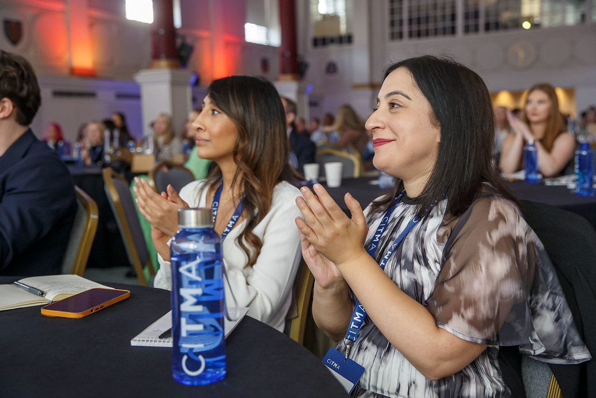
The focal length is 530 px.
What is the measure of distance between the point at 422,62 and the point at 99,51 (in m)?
10.9

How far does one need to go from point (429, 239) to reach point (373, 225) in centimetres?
21

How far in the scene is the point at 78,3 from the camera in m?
10.3

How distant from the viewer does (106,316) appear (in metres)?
0.99

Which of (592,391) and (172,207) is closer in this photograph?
(592,391)

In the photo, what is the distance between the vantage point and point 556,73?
13523mm

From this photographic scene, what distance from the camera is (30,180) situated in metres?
1.72

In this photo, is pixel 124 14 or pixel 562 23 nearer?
pixel 124 14

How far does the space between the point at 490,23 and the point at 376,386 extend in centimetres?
1489

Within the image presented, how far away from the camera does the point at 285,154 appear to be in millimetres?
1748

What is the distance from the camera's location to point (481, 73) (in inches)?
573

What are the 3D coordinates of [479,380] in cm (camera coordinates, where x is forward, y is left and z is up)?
(100, -34, -34)

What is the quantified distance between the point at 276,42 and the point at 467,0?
17.8 ft

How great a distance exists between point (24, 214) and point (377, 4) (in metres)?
14.9

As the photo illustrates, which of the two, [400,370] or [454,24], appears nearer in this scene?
[400,370]

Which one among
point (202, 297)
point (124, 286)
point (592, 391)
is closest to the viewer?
point (202, 297)

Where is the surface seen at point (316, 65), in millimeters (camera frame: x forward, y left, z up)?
(16328, -583, 4111)

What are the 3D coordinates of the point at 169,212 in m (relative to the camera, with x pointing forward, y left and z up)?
(1.30, 0.32, -0.03)

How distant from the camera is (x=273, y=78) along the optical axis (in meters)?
15.4

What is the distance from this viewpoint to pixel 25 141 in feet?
5.98

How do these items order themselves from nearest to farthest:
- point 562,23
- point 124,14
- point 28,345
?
point 28,345 < point 124,14 < point 562,23

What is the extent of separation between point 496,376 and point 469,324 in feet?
0.62

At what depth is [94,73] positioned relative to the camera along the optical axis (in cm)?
1070
